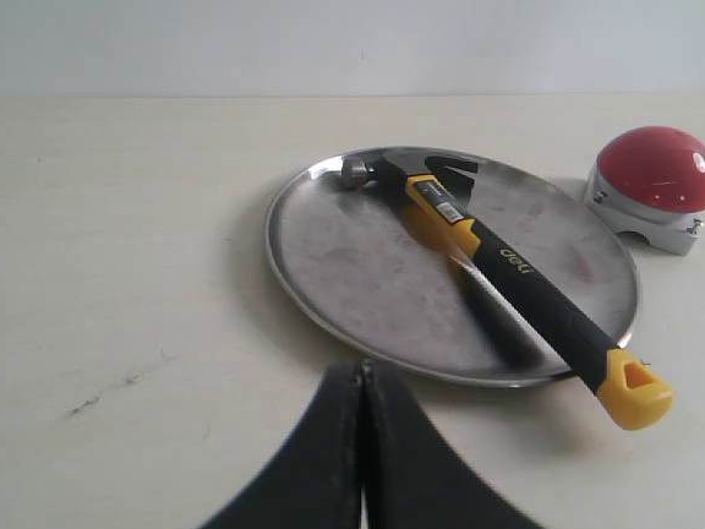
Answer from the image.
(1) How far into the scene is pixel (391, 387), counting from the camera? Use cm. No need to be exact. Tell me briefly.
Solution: Pixel (391, 387) sits 10 cm from the camera.
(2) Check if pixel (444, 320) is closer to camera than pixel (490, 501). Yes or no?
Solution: no
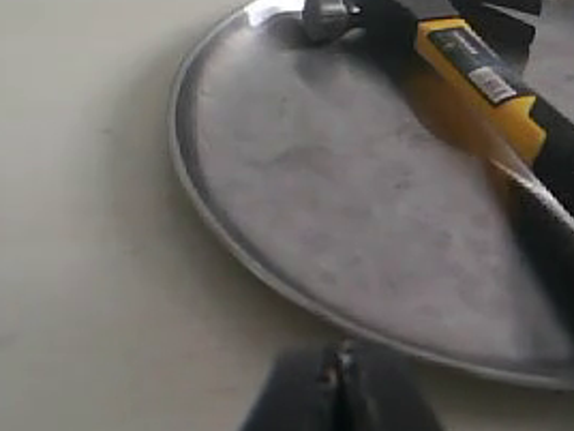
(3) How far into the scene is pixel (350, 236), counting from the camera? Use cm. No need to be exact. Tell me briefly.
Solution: Pixel (350, 236) sits 38 cm from the camera.
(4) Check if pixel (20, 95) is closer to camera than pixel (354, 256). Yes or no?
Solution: no
